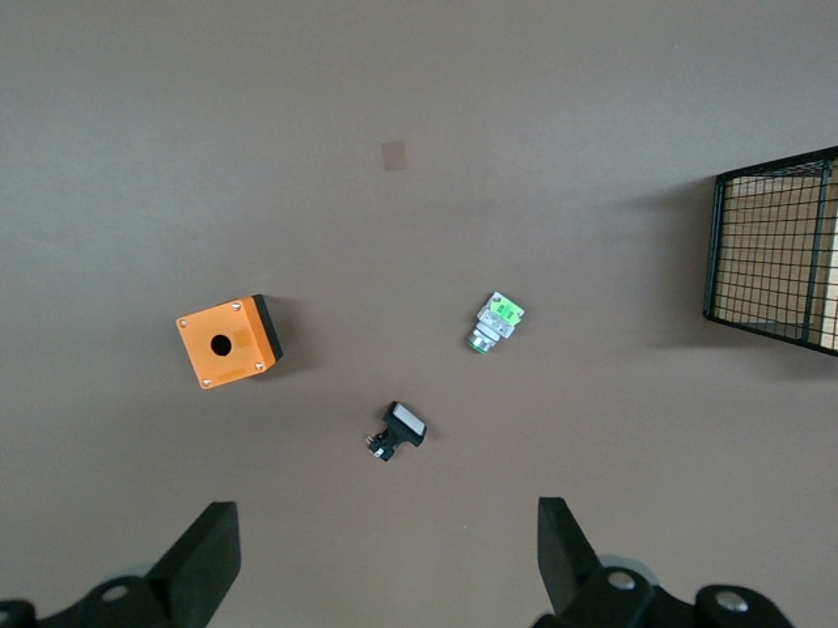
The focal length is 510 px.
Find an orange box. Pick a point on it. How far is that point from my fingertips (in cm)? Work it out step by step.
Where the fingertips would meet: at (391, 511), depth ≈ 16.4 cm
Orange box: at (231, 340), depth ≈ 50.3 cm
Ahead = object depth - fingertip depth = 50.3 - 16.4 = 33.9 cm
Right of the fingertips ≈ -18.0 cm
Down from the fingertips ≈ -4.1 cm
Total distance = sqrt(ahead^2 + right^2 + down^2) = sqrt(33.9^2 + (-18.0)^2 + (-4.1)^2) = 38.6 cm
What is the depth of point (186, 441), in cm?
58.9
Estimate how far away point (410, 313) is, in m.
0.562
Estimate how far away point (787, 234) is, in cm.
44.4
